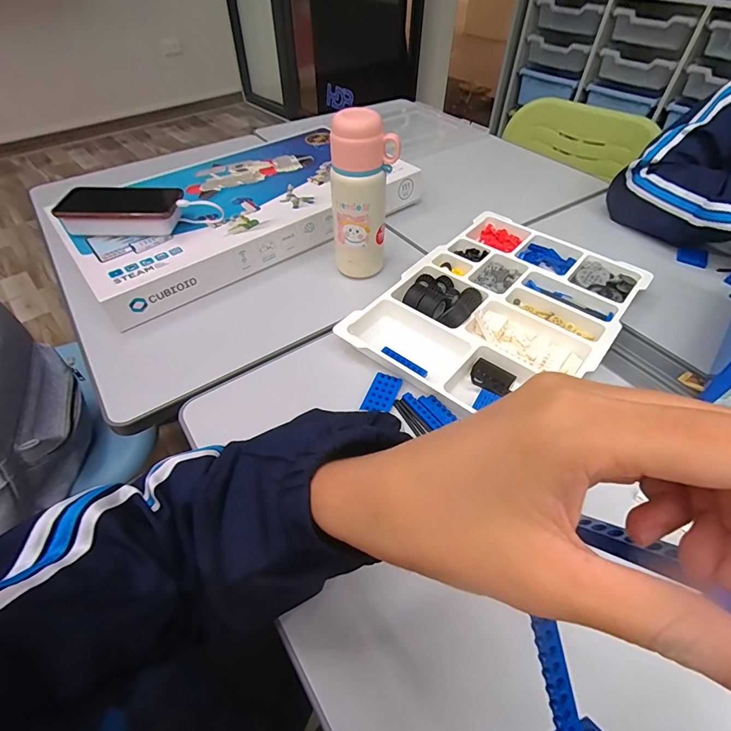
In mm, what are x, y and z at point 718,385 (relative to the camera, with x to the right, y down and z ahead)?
(363, 21, 411)

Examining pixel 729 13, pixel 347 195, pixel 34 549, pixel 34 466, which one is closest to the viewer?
pixel 34 549

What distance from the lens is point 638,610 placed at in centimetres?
10.1

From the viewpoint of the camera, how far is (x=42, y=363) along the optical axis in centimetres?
63.2

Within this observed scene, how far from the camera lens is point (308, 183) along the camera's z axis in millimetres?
680

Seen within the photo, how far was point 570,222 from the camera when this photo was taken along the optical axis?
735 mm

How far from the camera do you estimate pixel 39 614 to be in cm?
20.1

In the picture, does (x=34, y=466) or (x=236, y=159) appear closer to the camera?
(x=34, y=466)

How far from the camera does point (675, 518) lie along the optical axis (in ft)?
0.424

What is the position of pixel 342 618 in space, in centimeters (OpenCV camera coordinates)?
(-1.9, 20.3, 32.1)

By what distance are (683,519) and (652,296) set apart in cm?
58.0

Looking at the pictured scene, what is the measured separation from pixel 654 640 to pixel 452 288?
486 millimetres

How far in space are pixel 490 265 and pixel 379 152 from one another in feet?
0.745

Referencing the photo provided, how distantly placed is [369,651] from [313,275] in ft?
1.589

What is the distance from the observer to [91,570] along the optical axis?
0.232 m

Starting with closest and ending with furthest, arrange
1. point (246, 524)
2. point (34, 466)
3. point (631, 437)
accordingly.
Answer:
point (631, 437), point (246, 524), point (34, 466)

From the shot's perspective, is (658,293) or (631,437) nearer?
(631,437)

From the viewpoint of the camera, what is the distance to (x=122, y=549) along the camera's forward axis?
0.244 metres

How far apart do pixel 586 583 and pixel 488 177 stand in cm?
96.6

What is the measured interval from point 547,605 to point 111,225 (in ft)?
2.074

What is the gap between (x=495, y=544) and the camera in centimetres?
11.0

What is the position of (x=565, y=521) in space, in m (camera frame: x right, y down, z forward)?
(0.056, 0.044, 0.112)

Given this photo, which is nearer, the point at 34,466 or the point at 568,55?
the point at 34,466
